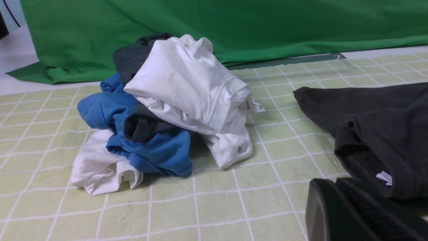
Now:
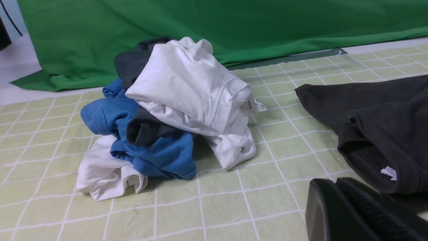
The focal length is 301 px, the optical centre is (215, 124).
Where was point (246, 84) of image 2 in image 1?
[245, 84]
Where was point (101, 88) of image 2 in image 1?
[98, 82]
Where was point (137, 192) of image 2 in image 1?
[132, 188]
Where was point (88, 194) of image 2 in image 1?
[82, 189]
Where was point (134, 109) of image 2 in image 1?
[132, 104]
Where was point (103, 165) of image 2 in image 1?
[98, 160]
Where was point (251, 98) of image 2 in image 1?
[250, 99]
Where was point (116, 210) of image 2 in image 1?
[110, 205]
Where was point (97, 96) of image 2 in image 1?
[94, 91]
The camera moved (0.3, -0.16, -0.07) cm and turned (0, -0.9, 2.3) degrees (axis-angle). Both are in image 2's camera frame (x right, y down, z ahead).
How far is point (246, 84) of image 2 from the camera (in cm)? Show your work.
Match in image 1: (245, 84)
Lens distortion: small
Without the rotation = (245, 84) rotated by (0, 0.9, -2.3) degrees = (248, 83)
Disparity in x = 248 - 246 = 2 px, too small to triangulate
Depth by eye ≈ 41.8 cm
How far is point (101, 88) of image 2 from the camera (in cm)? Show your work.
Match in image 1: (98, 82)
Lens distortion: small
Without the rotation = (98, 82) rotated by (0, 0.9, -2.3) degrees = (102, 87)
Disparity in x = 102 - 101 = 1 px, too small to triangulate
Depth by eye ≈ 58.0 cm
